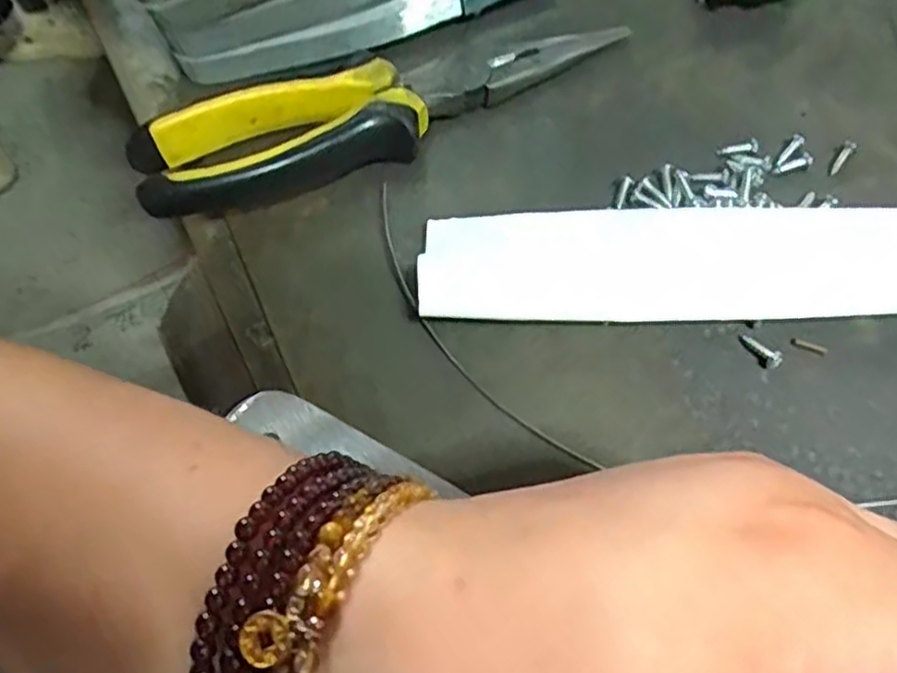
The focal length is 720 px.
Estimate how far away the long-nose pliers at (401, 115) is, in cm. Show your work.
Opposite edges: (133, 169), (630, 32)
True size across the view: about 19.6 cm
Size in pixels = sqrt((630 - 133)^2 + (169 - 32)^2) = 516 px
Depth = focal length * true size / size in pixels = 720 * 19.6 / 516 = 27.3 cm
